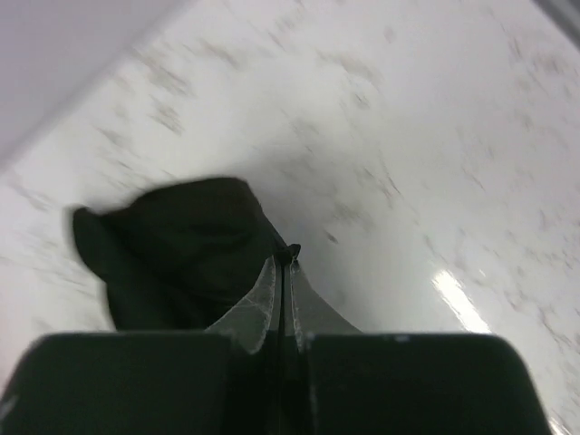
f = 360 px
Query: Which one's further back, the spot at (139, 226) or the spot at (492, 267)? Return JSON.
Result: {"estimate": "spot at (139, 226)"}
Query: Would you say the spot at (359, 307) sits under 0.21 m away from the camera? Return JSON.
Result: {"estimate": false}
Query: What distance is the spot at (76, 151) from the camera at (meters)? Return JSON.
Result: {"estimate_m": 0.473}
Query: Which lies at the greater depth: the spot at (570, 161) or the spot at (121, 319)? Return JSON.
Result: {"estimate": "spot at (121, 319)"}
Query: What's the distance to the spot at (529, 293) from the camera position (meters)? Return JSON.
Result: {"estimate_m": 0.310}
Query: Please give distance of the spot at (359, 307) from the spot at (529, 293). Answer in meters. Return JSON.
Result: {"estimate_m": 0.150}
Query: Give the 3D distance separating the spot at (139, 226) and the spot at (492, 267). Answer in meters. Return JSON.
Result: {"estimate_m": 0.381}
